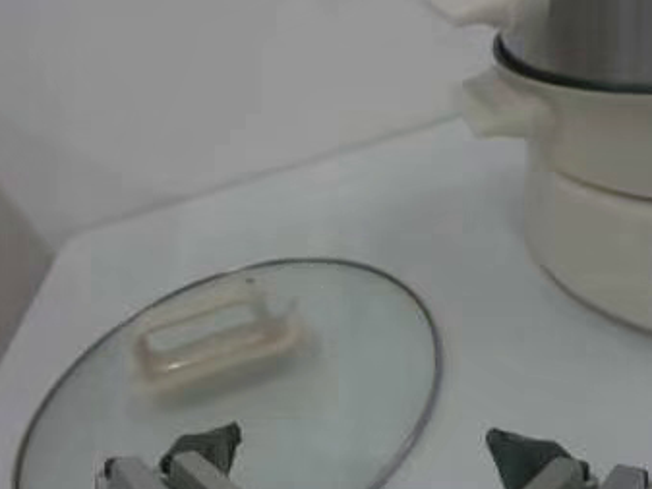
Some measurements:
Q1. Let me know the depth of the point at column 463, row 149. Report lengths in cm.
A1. about 63.1 cm

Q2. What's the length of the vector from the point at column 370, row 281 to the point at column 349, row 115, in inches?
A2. about 10.8 in

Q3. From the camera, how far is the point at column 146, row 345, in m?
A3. about 0.398 m

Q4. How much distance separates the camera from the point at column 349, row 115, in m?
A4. about 0.694 m

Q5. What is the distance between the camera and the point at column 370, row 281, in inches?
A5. about 18.7 in

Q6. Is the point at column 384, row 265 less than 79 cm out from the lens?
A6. yes

